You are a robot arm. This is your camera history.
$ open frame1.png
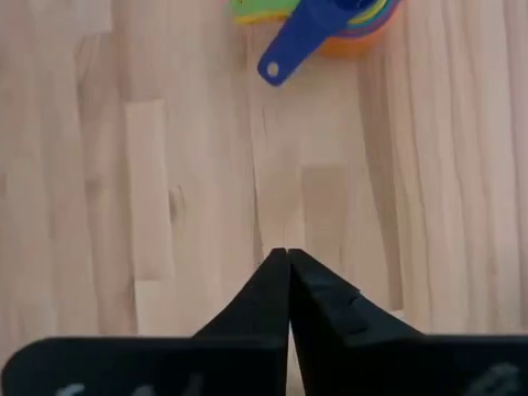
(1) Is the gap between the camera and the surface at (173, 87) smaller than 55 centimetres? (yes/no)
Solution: yes
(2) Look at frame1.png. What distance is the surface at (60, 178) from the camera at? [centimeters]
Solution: 38 centimetres
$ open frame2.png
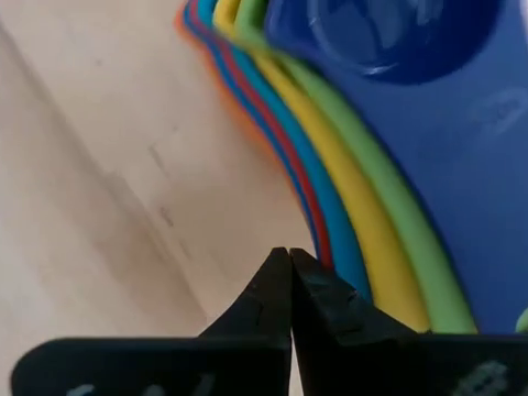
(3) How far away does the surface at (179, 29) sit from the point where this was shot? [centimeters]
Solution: 15 centimetres
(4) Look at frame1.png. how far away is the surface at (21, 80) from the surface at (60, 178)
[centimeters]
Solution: 12 centimetres
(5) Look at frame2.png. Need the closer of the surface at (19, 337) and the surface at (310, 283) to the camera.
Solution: the surface at (310, 283)
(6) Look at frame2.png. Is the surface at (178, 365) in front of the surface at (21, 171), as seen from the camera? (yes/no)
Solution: yes
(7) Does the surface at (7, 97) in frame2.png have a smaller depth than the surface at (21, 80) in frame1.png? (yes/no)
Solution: yes
